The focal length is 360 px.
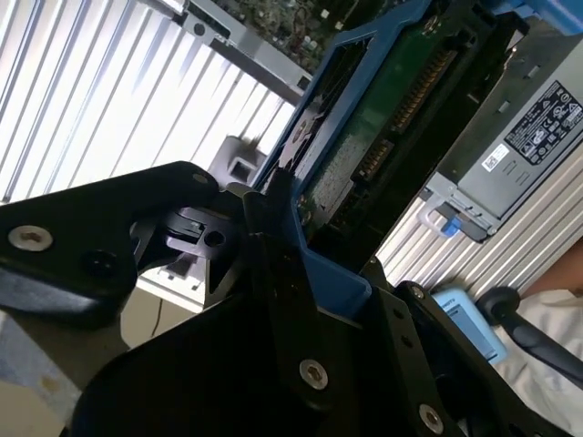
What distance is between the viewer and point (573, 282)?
680 mm

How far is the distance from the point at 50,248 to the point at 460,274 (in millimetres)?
619

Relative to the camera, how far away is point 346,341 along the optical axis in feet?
0.318

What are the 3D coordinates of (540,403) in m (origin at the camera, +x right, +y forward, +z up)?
(0.599, 0.854, -0.448)

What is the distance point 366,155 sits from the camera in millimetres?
118

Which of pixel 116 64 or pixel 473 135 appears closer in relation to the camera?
pixel 473 135

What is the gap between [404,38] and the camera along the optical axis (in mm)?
125

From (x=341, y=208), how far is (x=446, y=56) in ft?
0.185

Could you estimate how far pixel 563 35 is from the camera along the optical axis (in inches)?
13.13

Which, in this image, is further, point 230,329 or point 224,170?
point 224,170

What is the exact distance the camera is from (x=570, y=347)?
0.660 meters

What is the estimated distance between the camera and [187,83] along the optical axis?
44.7 cm

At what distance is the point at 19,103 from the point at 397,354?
21.05 inches

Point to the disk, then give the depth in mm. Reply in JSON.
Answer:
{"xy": [383, 127], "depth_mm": 116}

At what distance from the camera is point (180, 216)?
0.106 meters

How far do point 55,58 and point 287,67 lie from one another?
0.313 metres

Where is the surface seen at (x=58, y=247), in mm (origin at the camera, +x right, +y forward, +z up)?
(-45, 69, -6)

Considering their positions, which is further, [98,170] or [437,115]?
[98,170]
